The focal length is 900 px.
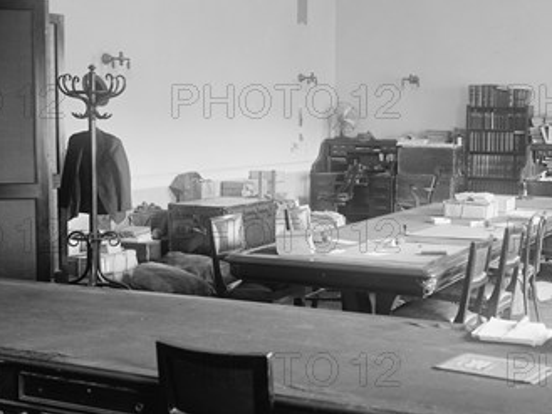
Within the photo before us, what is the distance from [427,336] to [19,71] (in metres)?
4.56

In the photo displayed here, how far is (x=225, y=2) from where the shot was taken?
10655 millimetres

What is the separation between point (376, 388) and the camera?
2.56 meters

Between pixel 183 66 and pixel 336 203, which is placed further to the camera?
pixel 336 203

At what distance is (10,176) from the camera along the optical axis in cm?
685

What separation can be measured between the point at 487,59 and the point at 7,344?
9.93 m

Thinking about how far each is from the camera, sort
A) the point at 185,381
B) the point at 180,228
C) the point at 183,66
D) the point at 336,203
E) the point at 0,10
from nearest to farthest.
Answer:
1. the point at 185,381
2. the point at 0,10
3. the point at 180,228
4. the point at 183,66
5. the point at 336,203

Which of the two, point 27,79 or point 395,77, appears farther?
point 395,77

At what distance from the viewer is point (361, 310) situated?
5223 millimetres

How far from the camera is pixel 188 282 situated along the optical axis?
6.52 metres

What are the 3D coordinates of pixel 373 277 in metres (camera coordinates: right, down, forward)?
(0.51, 0.37, 4.71)

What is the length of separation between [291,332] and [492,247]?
2.20 metres

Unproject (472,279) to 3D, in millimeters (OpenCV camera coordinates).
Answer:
(1004, 370, 4571)

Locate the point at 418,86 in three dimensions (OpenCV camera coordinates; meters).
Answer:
(2.00, -1.70, 12.50)

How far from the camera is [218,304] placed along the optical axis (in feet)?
12.2

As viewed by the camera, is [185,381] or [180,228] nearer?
[185,381]

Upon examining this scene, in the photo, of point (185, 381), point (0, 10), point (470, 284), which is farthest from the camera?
point (0, 10)

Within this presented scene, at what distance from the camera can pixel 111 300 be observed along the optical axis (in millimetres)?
3808

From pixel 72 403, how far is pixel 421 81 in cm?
1020

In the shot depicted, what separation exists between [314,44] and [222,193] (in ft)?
11.2

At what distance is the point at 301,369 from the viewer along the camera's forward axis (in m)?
2.76

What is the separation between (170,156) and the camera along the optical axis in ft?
31.9

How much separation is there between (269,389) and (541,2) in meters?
10.3
